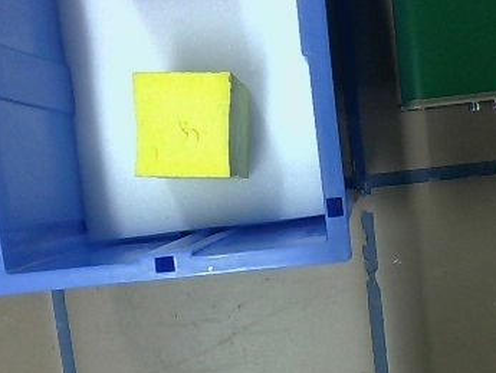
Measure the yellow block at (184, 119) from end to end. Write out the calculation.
Physical span ≈ 6.2 cm
Edge pixels: (184, 72), (184, 176)
Span in pixels = 176 - 72 = 104 px
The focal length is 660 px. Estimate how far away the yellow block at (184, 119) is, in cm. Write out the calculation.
Distance = focal length × physical span / span in pixels = 660 × 6.2 / 104 = 39.3 cm
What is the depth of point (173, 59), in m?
0.454
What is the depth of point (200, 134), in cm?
40.7
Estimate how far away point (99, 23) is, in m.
0.454
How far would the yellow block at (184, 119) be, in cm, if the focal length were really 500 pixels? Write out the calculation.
Distance = focal length × physical span / span in pixels = 500 × 6.2 / 104 = 29.8 cm
